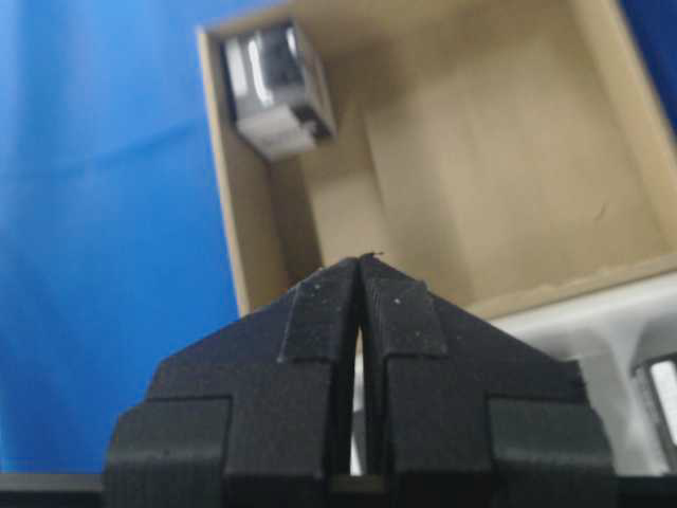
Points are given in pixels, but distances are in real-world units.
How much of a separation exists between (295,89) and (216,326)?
150mm

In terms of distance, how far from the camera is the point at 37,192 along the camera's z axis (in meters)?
0.482

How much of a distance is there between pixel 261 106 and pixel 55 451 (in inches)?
9.88

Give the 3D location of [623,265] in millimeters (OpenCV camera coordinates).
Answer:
(154, 1, 365)

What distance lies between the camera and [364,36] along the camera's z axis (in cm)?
43.1

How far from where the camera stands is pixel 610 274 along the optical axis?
0.327 metres

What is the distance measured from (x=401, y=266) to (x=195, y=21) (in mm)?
230

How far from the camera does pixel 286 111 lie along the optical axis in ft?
1.288

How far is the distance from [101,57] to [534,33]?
11.76 inches

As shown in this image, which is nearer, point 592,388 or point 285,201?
point 592,388

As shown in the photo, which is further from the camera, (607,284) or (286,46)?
(286,46)

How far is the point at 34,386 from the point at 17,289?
69 millimetres

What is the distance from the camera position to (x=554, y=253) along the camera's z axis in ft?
1.236

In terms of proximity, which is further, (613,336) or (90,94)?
(90,94)

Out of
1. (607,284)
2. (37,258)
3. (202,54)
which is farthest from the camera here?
(37,258)

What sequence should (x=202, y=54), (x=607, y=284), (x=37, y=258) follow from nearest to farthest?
(x=607, y=284)
(x=202, y=54)
(x=37, y=258)

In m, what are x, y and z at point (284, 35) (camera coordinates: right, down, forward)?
(-0.029, -0.132, 0.396)

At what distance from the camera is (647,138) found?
344 mm

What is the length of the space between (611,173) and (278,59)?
0.645 ft

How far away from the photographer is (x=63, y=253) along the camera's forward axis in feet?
1.524

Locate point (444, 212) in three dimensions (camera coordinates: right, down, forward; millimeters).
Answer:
(64, -30, 399)

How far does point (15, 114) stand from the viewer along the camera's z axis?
1.650ft

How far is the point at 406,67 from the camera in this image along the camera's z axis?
427mm
